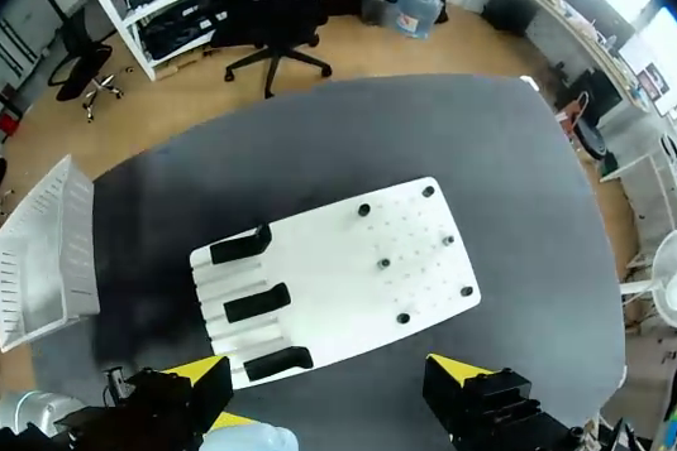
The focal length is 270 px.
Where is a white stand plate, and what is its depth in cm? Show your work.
Pixel: (349, 306)
Edge pixels: (309, 211), (357, 354)
Apparent size = √((357 − 309)² + (354 − 211)²) = 151 px
True size ≈ 15.9 cm
Distance from the camera = focal length × true size ÷ apparent size = 270 × 15.9 ÷ 151 = 28.4 cm
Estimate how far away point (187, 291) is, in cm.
26.9
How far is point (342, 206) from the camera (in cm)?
28.4
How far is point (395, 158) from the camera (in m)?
0.302
